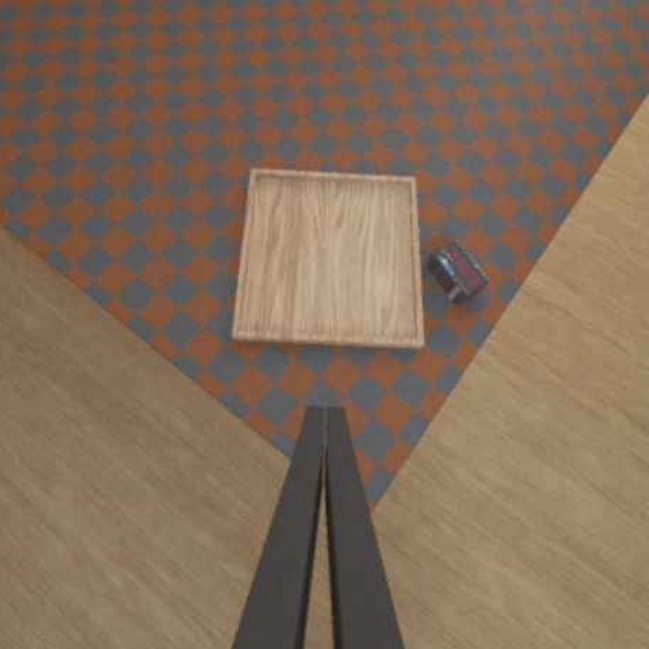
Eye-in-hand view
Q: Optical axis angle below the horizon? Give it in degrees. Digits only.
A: 69
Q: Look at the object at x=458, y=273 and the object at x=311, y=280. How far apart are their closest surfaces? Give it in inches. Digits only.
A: 0.3
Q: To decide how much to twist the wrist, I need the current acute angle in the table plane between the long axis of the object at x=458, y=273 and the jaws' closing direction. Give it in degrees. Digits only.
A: 57
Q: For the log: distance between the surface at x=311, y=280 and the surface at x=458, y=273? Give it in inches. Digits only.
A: 6.3
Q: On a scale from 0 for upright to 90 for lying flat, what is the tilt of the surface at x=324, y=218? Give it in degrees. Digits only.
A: 90
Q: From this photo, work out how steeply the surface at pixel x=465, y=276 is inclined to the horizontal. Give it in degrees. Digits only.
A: 0
